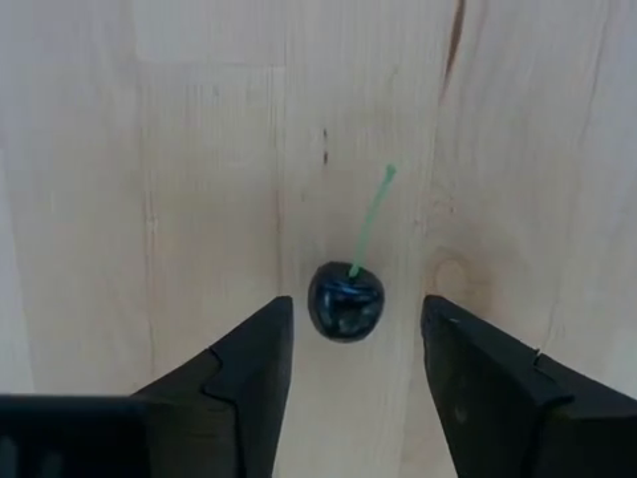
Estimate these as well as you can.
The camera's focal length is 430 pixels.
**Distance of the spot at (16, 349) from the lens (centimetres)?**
~15.6 cm

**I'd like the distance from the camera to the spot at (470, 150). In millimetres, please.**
~142 mm

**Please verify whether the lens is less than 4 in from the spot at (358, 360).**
No

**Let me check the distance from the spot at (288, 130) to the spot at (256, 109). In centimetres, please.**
~1.2 cm

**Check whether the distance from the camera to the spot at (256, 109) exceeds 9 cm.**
Yes

